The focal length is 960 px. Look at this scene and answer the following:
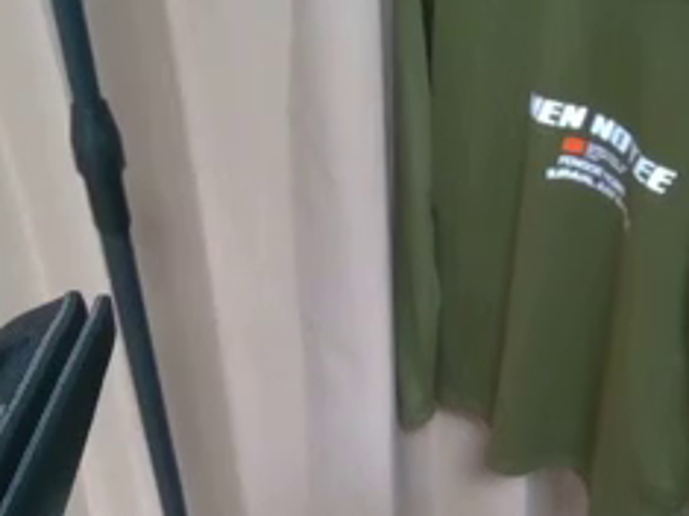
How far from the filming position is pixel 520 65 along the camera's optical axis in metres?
0.745

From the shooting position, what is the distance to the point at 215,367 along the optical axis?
1.078m

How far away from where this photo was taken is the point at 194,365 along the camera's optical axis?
104.8cm

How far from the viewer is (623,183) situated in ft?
2.347

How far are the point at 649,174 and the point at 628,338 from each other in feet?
0.448

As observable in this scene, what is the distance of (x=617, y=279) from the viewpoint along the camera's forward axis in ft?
2.482

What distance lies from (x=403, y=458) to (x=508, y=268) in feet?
1.020

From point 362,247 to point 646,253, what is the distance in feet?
0.879

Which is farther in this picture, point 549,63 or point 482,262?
point 482,262

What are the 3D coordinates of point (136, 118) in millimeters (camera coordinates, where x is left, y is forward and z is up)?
(182, 872, 120)

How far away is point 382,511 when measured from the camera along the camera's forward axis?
42.21 inches

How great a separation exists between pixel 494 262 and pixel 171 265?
1.048 feet

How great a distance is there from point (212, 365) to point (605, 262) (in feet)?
1.572

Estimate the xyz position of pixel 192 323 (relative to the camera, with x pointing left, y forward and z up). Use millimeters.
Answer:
(160, 1021, -69)

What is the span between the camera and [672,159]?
66.7 cm

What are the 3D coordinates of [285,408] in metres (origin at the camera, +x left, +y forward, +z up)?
(0.068, 1.098, -0.171)

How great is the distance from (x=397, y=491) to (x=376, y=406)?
5.25 inches

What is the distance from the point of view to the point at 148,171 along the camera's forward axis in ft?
2.956

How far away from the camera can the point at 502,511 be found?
1.149m

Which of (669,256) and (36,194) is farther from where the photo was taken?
(36,194)
